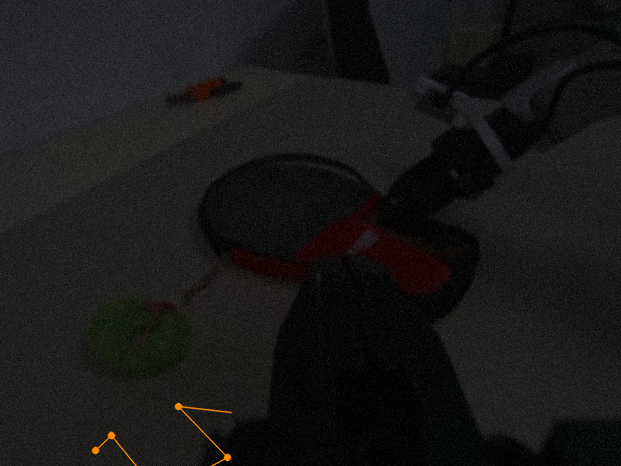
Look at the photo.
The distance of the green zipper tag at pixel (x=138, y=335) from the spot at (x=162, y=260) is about 3.4 inches.
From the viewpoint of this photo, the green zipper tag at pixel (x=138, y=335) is 10.6 inches away.
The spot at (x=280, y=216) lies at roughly 14.7 inches from the camera.
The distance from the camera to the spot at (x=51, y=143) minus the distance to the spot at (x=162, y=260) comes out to 8.8 inches.
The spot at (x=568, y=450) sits 1.9 inches from the camera.
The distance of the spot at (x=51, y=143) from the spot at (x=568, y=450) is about 26.8 inches.
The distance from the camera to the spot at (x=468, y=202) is 15.2 inches.
